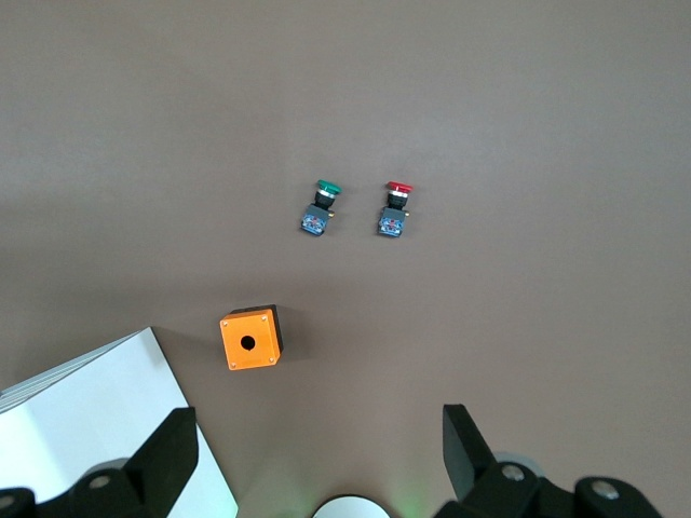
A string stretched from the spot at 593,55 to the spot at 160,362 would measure 80.3 cm.
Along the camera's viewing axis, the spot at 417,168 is 63.1 cm out.
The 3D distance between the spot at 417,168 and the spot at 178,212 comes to 37.7 cm.
